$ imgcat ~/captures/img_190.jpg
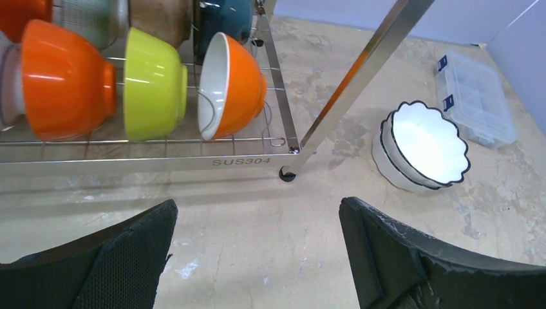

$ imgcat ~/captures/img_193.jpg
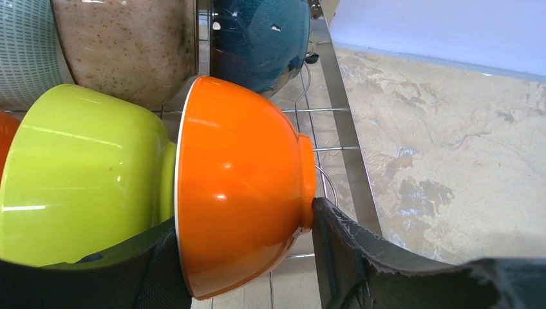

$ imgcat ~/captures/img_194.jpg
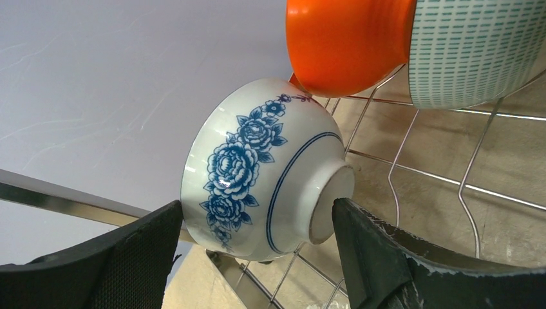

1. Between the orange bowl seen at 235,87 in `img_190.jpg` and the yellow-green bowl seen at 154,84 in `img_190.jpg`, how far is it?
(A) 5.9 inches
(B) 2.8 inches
(B)
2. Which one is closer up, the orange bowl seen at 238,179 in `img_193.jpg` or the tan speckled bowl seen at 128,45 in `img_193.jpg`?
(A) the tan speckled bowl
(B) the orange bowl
(B)
